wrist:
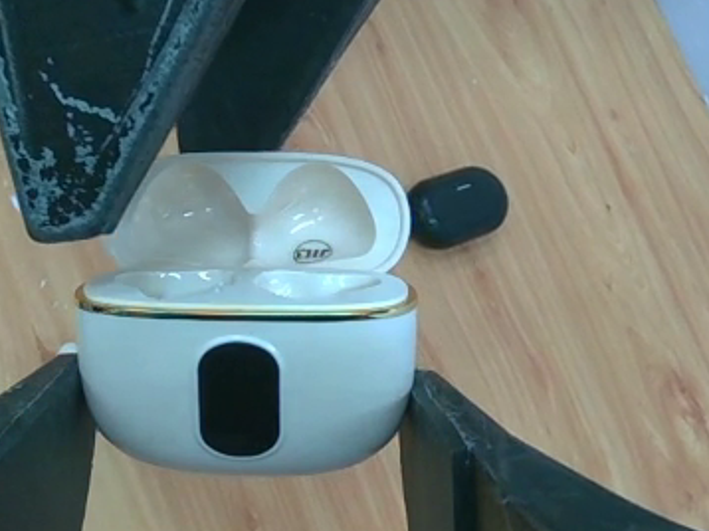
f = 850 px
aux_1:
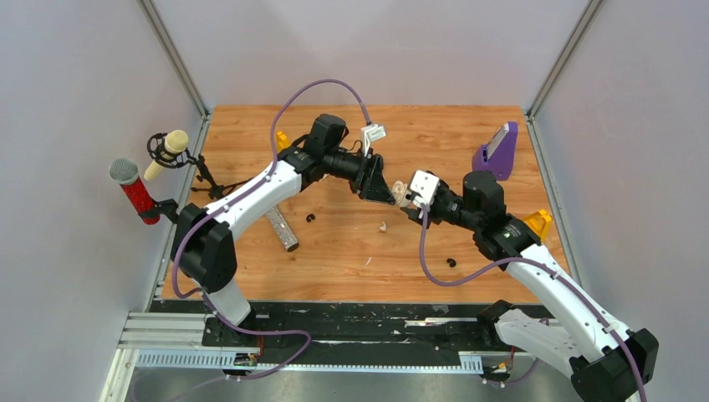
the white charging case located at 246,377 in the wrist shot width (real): 5.0 cm.
